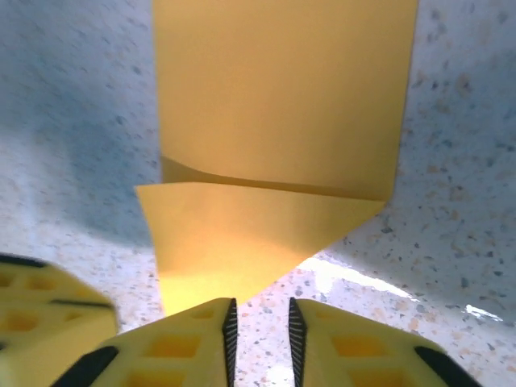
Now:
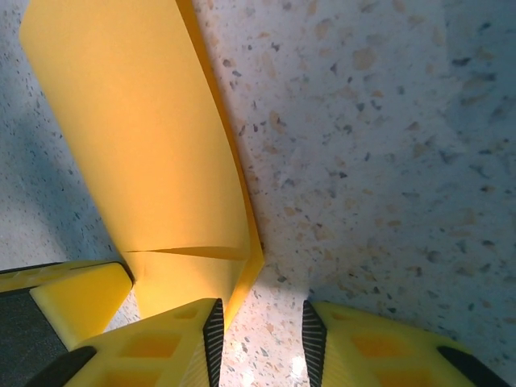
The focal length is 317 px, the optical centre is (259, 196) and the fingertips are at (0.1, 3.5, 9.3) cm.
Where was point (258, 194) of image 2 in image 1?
[403, 147]
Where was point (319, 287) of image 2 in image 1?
[428, 244]
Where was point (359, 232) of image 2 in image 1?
[499, 201]
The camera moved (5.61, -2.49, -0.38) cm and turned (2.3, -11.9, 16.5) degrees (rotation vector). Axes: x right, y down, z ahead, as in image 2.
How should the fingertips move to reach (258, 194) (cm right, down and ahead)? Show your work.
In image 1: (403, 147)
Lens distortion: small
Without the rotation = (403, 147) rotated by (-2.3, 11.9, -16.5) degrees = (468, 101)
Disparity in x = 468 - 258 = 210 px
Pixels from centre = 468 - 259 = 209 px
Depth = (focal length * move right - pixels from centre * move ahead) / disparity = (317 * 5.61 - 209 * (-0.38)) / 210 = (1778.37 - (-79.42)) / 210 = 1857.79 / 210 = 8.8 cm
Right of the camera = (x - centre x) * depth / focal length = (258 - 259) * 8.8 / 317 = 0.0 cm
Down from the camera = (y - centre y) * depth / focal length = (194 - 196) * 8.8 / 317 = -0.1 cm
From the fingertips = (right, down, depth) - fingertips = (0.0, -0.1, 8.8) - (0.1, 3.5, 9.3) = (-0.1, -3.6, -0.5) cm
Between the fingers? no
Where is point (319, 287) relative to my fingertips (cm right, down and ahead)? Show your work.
In image 1: (428, 244)
Lens distortion: small
Without the rotation = (428, 244) rotated by (-2.3, 11.9, -16.5) degrees = (535, 197)
Disparity in x = 535 - 319 = 216 px
Pixels from centre = 535 - 259 = 276 px
Depth = (focal length * move right - pixels from centre * move ahead) / disparity = (317 * 5.61 - 276 * (-0.38)) / 216 = (1778.37 - (-104.88)) / 216 = 1883.25 / 216 = 8.7 cm
Right of the camera = (x - centre x) * depth / focal length = (319 - 259) * 8.7 / 317 = 1.6 cm
Down from the camera = (y - centre y) * depth / focal length = (287 - 196) * 8.7 / 317 = 2.5 cm
From the fingertips = (right, down, depth) - fingertips = (1.6, 2.5, 8.7) - (0.1, 3.5, 9.3) = (1.5, -1.0, -0.6) cm
Between the fingers? maybe
